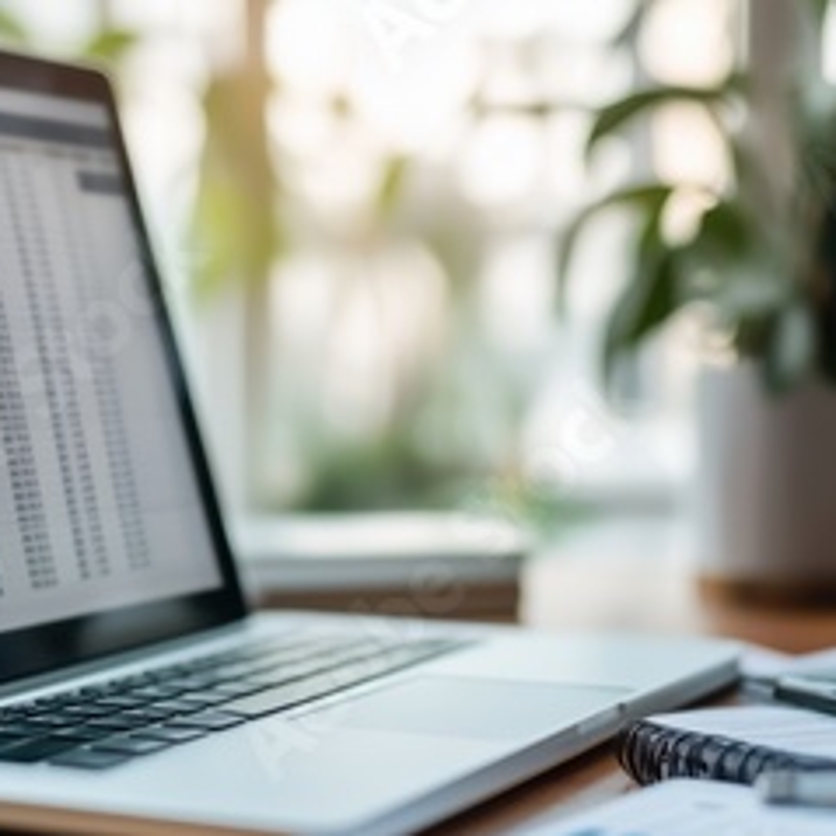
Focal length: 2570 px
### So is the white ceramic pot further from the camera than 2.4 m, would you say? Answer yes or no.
No.

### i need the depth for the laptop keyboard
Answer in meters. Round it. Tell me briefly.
Roughly 0.7 m.

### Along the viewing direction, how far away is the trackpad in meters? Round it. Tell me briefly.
Roughly 0.7 m from the viewpoint.

